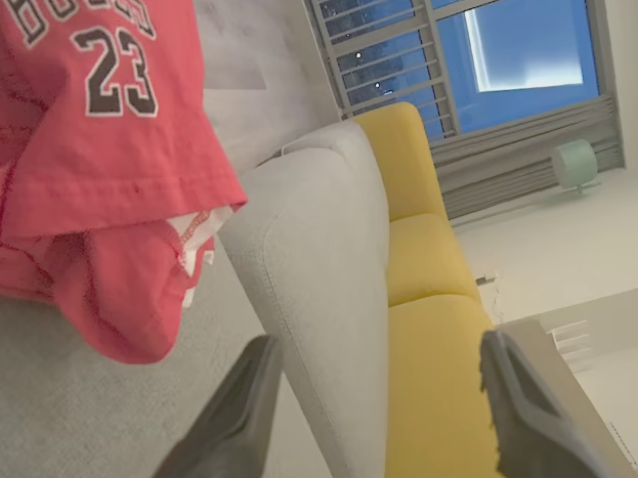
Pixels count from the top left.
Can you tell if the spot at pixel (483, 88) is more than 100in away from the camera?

Yes.

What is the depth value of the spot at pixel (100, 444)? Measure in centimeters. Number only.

23.1

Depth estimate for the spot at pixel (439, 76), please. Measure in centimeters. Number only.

381.0

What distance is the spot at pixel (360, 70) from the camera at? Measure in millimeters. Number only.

3894

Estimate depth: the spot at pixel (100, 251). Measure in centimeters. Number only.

20.3

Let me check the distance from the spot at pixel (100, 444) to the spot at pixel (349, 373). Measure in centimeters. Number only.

59.1

